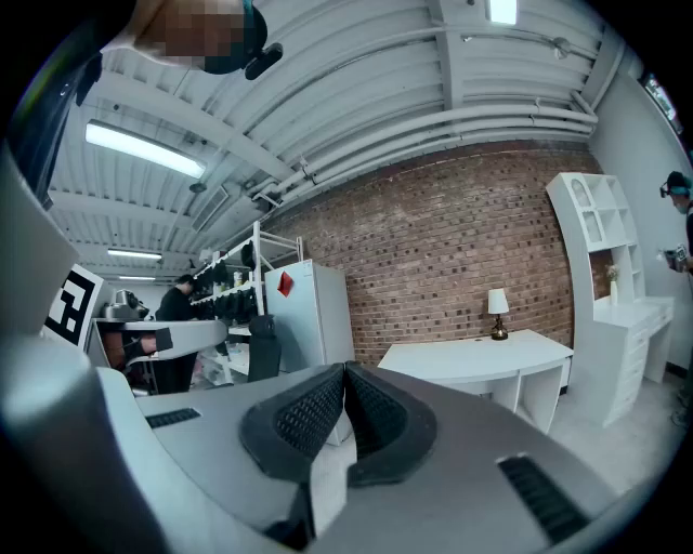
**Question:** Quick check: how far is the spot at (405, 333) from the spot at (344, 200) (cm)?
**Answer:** 151.3cm

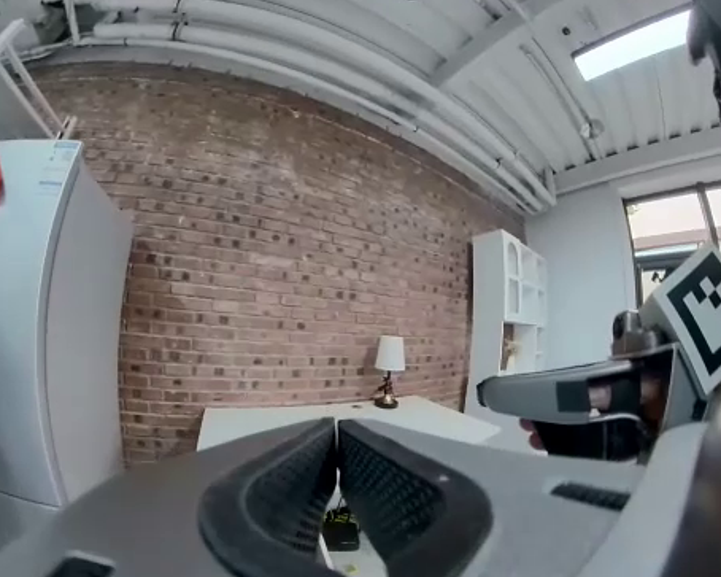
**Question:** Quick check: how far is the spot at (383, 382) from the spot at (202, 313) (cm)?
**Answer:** 105.7cm

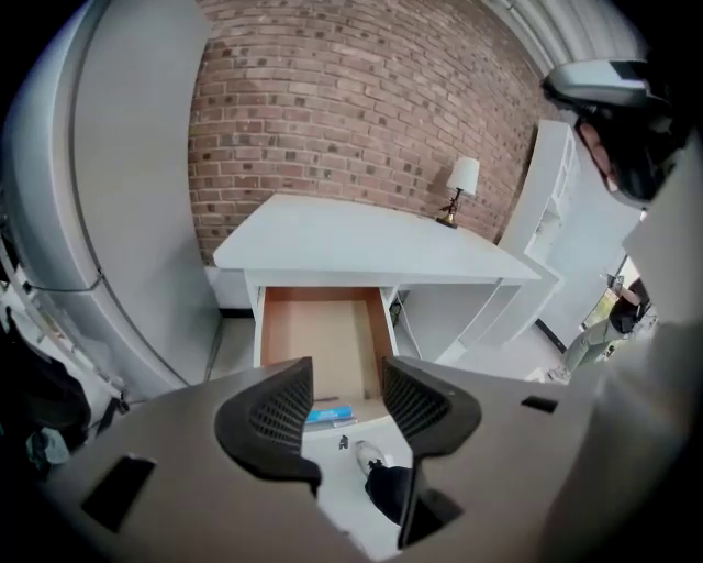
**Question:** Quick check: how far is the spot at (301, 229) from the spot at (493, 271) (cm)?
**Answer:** 56.1cm

